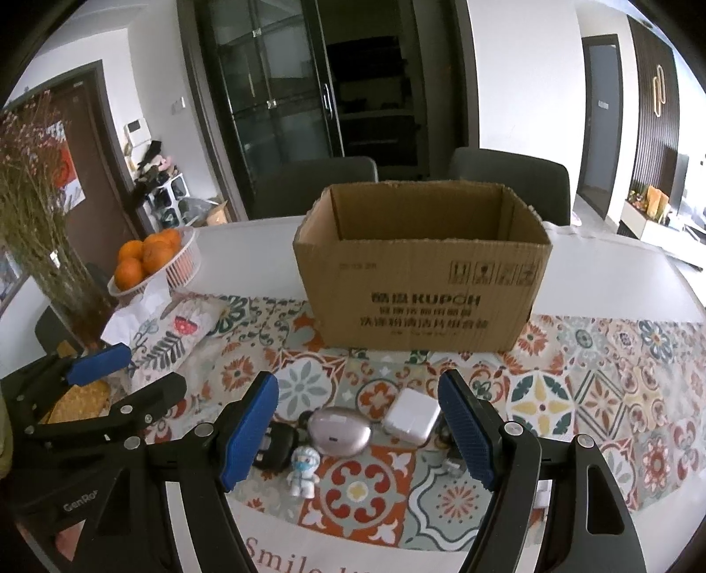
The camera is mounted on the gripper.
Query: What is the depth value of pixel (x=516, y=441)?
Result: 63 millimeters
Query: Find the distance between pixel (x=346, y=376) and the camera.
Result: 302 millimeters
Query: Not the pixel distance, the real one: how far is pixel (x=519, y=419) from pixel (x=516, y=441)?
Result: 218 millimeters
